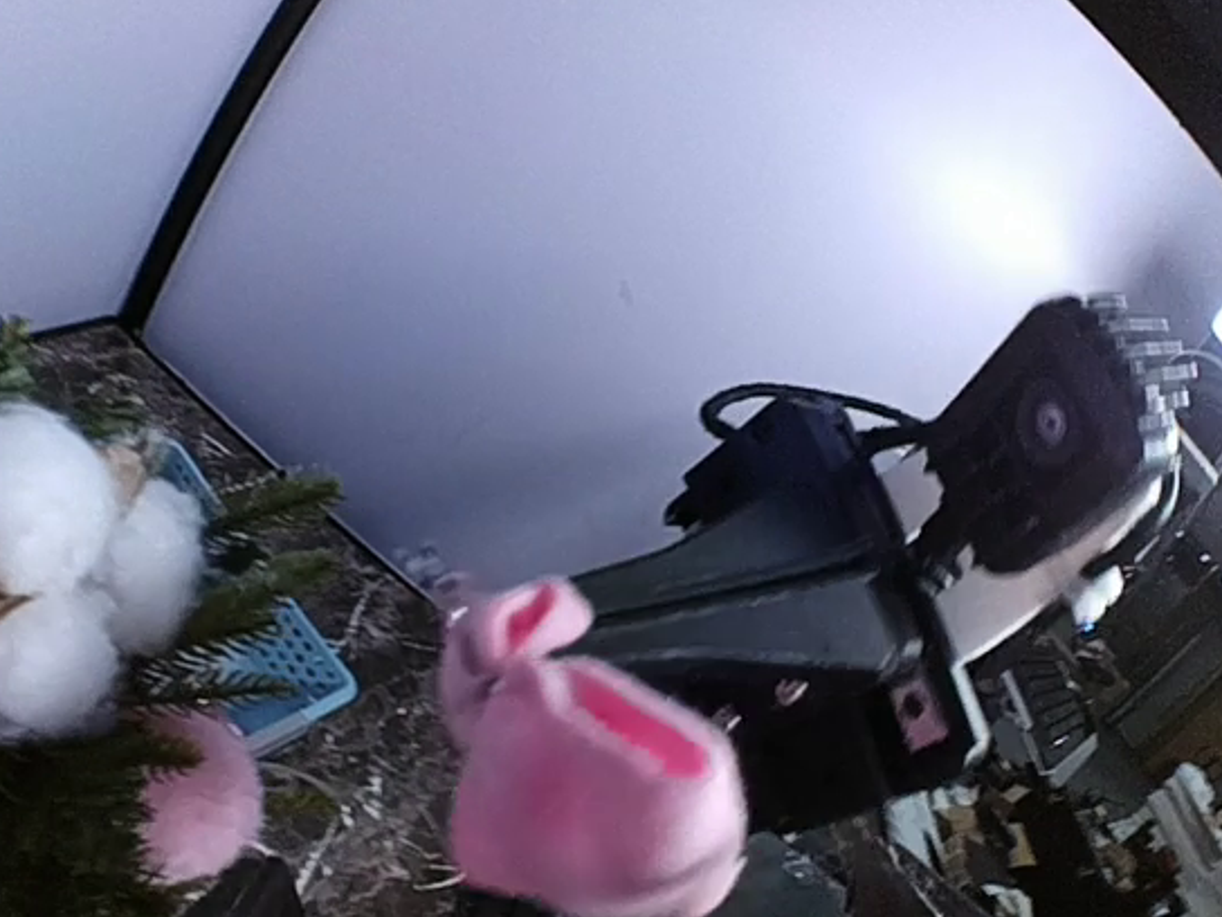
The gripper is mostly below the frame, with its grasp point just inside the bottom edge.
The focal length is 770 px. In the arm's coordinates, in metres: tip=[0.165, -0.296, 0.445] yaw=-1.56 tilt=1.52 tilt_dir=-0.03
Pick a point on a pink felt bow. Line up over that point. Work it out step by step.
Pink felt bow: pixel (600, 810)
Where the gripper would land: (576, 901)
Gap right in the image ≈ -0.005 m (measured parallel to the ground, though from here the point appears right of the landing spot)
Gap up in the image ≈ 0.005 m
Image right, in the arm's axes = (cos(yaw), sin(yaw)) = (cos(-1.56), sin(-1.56)) = (0.011, -1.000)
Image up, in the arm's axes = (-sin(yaw), cos(yaw)) = (1.000, 0.011)
Move = gap right × image right + gap up × image up = -0.005 × (0.011, -1.000) + 0.005 × (1.000, 0.011) = (0.005, 0.005) m
Target = tip + move = (0.165, -0.296) + (0.005, 0.005) = (0.170, -0.291) m
Length of the move = √(0.005² + 0.005²) = 0.007 m
Lined up to begin with (within 0.02 m)? 0.007 < 0.02, so yes
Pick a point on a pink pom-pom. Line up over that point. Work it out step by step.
Pink pom-pom: pixel (205, 810)
Where the gripper would land: (576, 901)
Gap right in the image ≈ -0.038 m
Gap up in the image ≈ 0.064 m
Image right, in the arm's axes = (cos(yaw), sin(yaw)) = (cos(-1.56), sin(-1.56)) = (0.011, -1.000)
Image up, in the arm's axes = (-sin(yaw), cos(yaw)) = (1.000, 0.011)
Move = gap right × image right + gap up × image up = -0.038 × (0.011, -1.000) + 0.064 × (1.000, 0.011) = (0.064, 0.039) m
Target = tip + move = (0.165, -0.296) + (0.064, 0.039) = (0.229, -0.257) m
Length of the move = √(0.064² + 0.039²) = 0.075 m
Lined up to begin with (within 0.02 m)? 0.075 ≥ 0.02, so no
